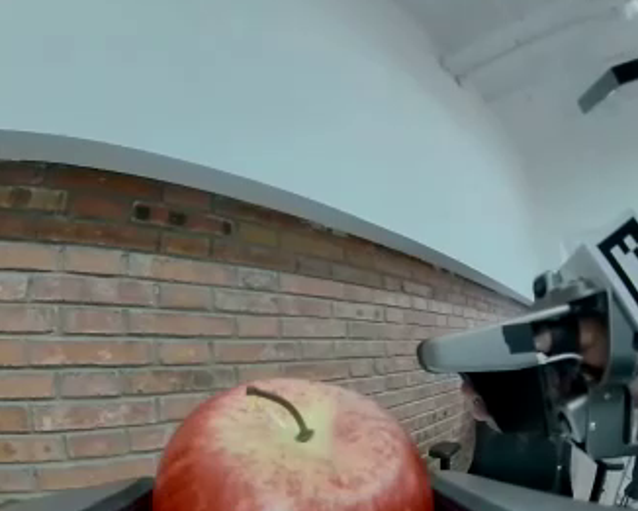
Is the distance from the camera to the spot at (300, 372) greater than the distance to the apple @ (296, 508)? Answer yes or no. Yes.
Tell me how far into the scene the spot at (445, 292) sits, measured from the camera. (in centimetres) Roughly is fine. 131 cm.
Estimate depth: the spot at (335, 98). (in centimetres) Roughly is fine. 84 cm.
